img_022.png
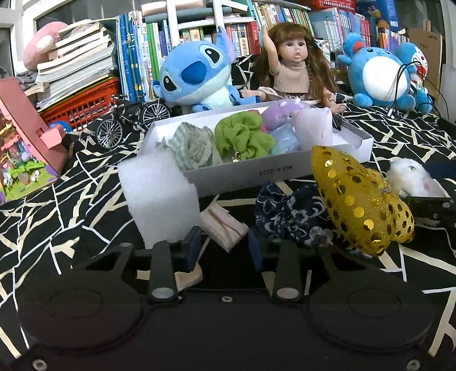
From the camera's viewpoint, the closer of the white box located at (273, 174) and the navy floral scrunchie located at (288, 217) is the navy floral scrunchie.
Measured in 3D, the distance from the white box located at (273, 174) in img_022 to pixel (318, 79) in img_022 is 354 millimetres.
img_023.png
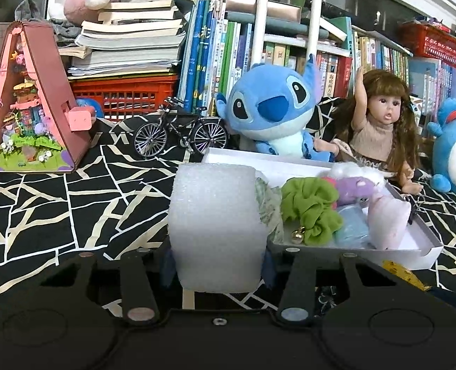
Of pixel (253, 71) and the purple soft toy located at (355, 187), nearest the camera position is the purple soft toy located at (355, 187).
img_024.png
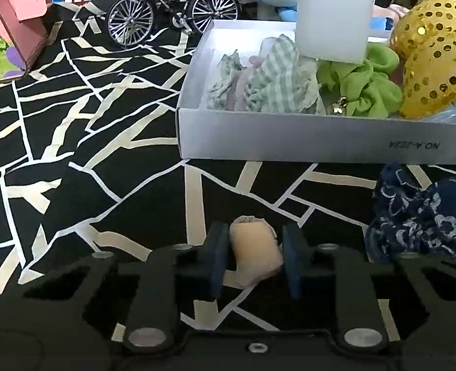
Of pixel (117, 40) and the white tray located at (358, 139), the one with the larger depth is pixel (117, 40).
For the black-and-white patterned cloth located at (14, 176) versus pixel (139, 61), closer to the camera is the black-and-white patterned cloth located at (14, 176).
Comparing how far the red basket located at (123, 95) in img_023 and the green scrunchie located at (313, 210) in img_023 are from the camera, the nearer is the green scrunchie.
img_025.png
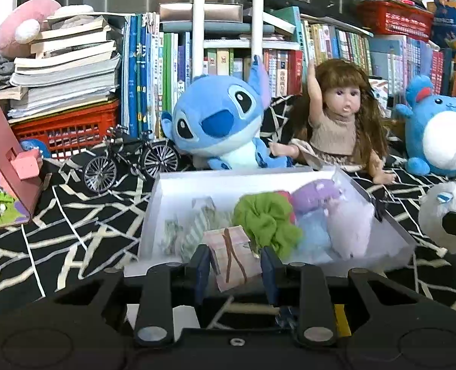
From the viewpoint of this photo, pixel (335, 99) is 463 millimetres away.
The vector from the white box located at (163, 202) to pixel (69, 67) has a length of 279 millimetres.
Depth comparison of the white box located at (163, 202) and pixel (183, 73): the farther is pixel (183, 73).
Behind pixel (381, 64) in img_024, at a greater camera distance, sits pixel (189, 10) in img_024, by 160 millimetres.
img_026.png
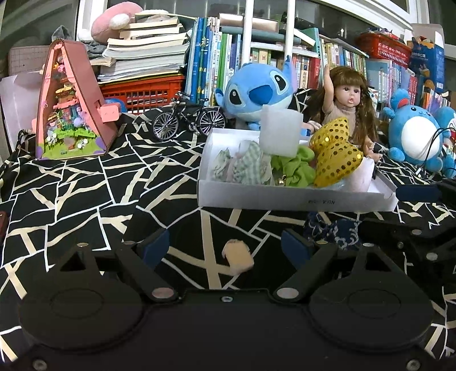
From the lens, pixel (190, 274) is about 164 millimetres away.
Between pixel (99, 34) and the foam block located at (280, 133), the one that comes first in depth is the foam block located at (280, 133).
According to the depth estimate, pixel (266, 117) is 259 millimetres from the camera.
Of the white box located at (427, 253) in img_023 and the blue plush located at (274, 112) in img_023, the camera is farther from the blue plush.
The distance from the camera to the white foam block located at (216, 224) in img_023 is 118 millimetres.
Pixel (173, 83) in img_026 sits 438 millimetres from the camera.
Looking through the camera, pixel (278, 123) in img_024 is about 210 millimetres away.
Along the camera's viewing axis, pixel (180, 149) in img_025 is 483 millimetres out.
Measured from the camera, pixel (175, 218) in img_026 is 225 millimetres away.
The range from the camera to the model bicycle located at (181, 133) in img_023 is 462 millimetres.
